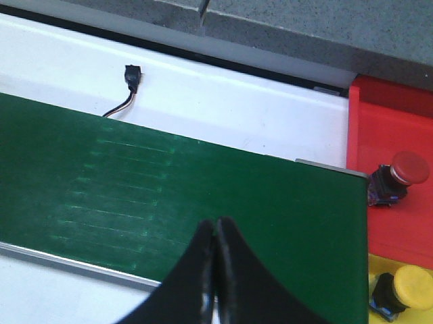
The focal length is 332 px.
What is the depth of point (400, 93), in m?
0.459
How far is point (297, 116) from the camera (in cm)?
46.5
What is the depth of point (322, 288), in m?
0.289
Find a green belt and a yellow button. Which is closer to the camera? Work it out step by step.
Green belt: pixel (203, 182), depth ≈ 32.7 cm
Yellow button: pixel (413, 285), depth ≈ 28.8 cm
Comparison: 28.8 < 32.7
Closer: yellow button
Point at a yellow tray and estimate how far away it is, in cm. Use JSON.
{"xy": [380, 263], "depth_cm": 34.9}
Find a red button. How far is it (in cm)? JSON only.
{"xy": [409, 168], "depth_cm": 34.4}
